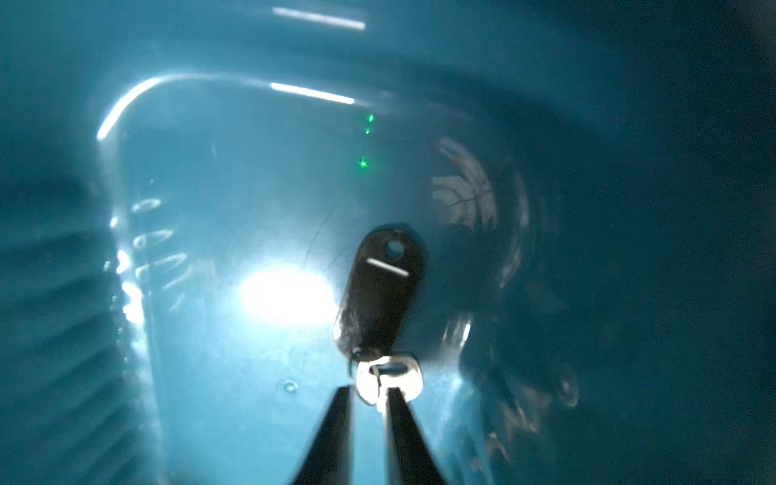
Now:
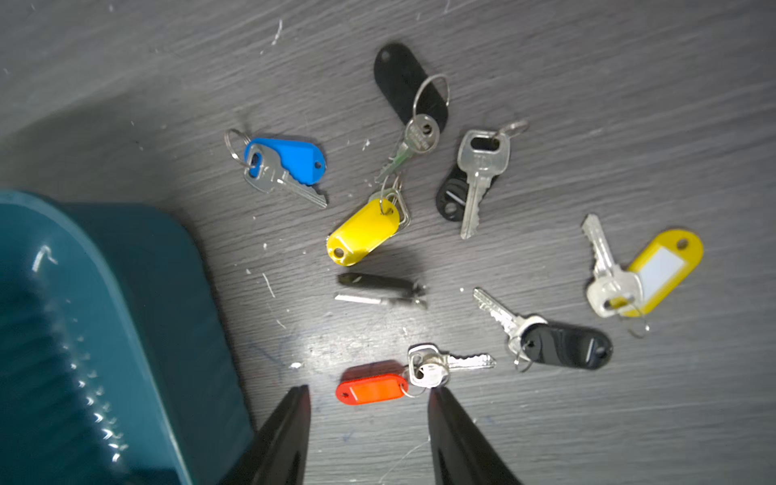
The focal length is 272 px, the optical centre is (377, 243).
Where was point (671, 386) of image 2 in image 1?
out of view
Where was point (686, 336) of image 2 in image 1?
out of view
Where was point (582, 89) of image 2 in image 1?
out of view
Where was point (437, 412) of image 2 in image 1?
on the gripper
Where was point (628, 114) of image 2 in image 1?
out of view
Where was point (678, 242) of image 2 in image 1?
out of view
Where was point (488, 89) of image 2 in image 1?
out of view
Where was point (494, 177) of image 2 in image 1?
out of view
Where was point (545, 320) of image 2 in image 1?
out of view
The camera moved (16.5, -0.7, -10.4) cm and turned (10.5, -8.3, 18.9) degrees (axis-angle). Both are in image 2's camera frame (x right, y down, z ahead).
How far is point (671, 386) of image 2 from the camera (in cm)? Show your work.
Same point in image 1: out of view, so can't triangulate
Estimated depth ≈ 15.6 cm
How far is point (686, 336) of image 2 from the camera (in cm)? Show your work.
Same point in image 1: out of view, so can't triangulate
Estimated depth ≈ 14.9 cm
